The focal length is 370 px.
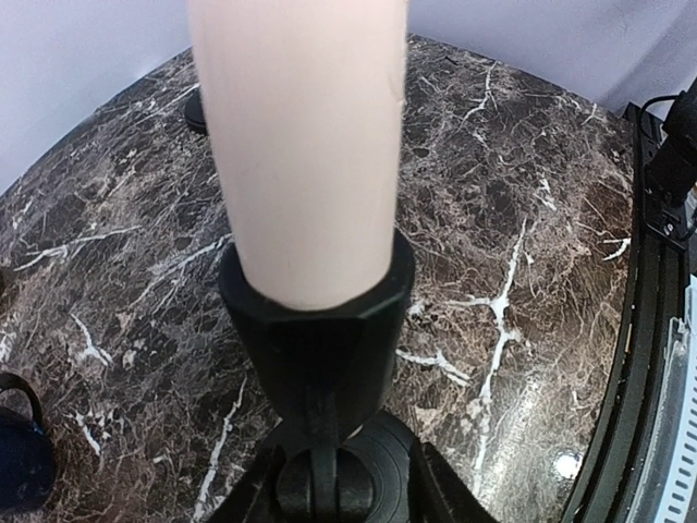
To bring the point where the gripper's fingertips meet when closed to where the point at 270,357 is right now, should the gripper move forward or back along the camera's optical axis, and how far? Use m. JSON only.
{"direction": "back", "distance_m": 0.019}

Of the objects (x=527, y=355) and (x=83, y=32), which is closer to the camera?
(x=527, y=355)

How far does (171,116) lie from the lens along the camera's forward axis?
0.420 m

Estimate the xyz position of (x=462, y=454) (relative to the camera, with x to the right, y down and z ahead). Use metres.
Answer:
(0.080, 0.125, 0.214)

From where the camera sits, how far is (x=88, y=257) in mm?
305

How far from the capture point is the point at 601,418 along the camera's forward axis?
0.711 ft

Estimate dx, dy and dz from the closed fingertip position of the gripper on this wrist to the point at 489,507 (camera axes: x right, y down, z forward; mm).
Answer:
(94, 103, 100)

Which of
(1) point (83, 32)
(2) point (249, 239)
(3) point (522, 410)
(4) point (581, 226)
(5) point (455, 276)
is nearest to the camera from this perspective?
(2) point (249, 239)

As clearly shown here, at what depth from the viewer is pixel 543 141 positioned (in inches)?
15.00

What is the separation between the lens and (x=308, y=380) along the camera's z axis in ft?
0.243

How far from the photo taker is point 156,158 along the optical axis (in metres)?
0.376

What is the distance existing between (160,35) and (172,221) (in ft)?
1.386

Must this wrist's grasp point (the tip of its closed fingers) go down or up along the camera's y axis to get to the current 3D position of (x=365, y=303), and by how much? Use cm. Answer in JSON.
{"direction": "up", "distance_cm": 4.7}

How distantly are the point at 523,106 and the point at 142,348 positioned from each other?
0.505 meters

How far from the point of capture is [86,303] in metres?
0.278

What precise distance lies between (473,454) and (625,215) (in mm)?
303

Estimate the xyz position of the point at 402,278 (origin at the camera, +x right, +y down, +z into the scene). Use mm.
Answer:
(12, 3, 72)

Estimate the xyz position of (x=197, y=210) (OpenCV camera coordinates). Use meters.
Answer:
(-0.132, -0.049, 0.330)

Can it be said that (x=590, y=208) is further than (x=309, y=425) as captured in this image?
Yes

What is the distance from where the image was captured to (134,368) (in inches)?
9.77

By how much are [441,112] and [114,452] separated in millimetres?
464

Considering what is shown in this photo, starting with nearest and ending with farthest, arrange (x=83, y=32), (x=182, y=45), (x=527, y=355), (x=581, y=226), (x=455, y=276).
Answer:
(x=527, y=355)
(x=455, y=276)
(x=581, y=226)
(x=83, y=32)
(x=182, y=45)

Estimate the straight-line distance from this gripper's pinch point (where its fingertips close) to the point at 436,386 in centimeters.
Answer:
16.4

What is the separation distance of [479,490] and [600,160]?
0.391 metres

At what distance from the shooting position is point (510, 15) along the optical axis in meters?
0.480

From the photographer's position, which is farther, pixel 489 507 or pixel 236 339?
pixel 236 339

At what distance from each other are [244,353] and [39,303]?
22.3 centimetres
